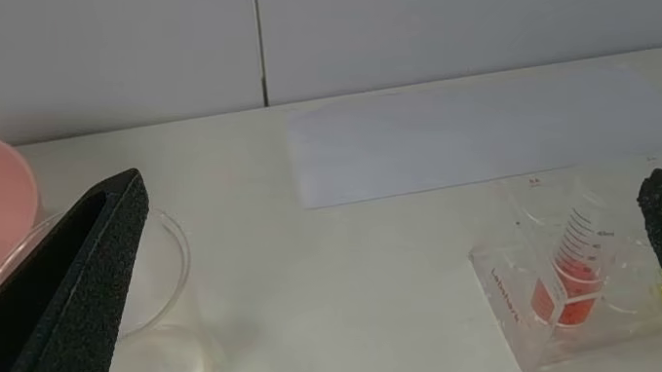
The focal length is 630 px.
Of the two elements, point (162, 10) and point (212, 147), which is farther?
point (212, 147)

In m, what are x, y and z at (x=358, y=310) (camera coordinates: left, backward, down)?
(-0.017, -0.376, 0.075)

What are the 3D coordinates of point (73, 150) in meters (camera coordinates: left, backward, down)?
(0.190, -0.468, -0.026)

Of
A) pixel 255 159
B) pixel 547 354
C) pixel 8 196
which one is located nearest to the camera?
pixel 547 354

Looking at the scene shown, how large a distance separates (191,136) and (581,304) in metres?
0.298

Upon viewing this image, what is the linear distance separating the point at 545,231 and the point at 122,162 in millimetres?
297

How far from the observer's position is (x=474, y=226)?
41.7 centimetres

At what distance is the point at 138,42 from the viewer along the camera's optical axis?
0.437m

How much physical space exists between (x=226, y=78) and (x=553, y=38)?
0.270m

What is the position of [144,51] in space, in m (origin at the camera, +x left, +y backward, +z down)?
(0.129, -0.443, -0.094)

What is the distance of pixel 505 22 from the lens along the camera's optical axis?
49.9cm

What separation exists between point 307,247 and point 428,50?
199 millimetres

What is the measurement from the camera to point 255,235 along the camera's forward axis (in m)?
0.415

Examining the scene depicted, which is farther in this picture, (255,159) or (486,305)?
(255,159)

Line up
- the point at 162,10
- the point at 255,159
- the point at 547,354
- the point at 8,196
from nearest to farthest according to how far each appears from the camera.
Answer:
the point at 547,354, the point at 8,196, the point at 162,10, the point at 255,159

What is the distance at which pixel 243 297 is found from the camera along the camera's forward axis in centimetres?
38.2

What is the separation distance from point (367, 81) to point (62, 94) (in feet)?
0.747

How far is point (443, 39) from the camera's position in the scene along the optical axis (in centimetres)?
49.8

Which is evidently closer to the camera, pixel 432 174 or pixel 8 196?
pixel 8 196

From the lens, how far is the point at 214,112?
0.496 m

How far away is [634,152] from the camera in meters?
0.459

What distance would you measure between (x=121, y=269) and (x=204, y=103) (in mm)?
392

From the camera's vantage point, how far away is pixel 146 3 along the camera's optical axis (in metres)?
0.419
